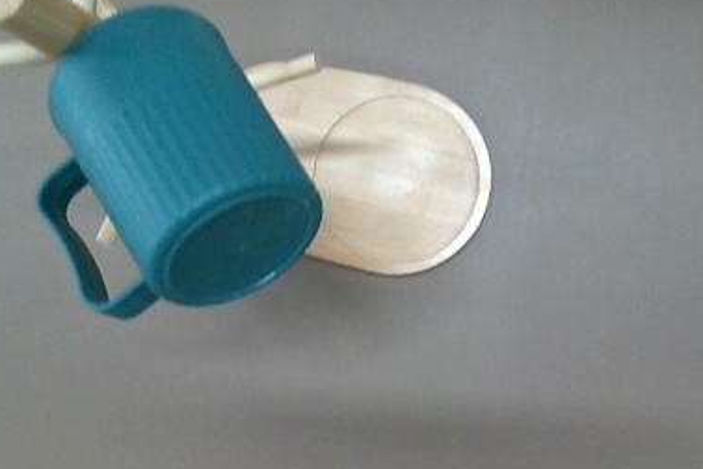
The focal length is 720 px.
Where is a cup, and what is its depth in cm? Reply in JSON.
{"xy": [212, 203], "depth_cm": 25.6}
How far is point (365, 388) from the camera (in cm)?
53.9
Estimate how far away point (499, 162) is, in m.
0.52
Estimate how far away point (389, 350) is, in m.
0.54
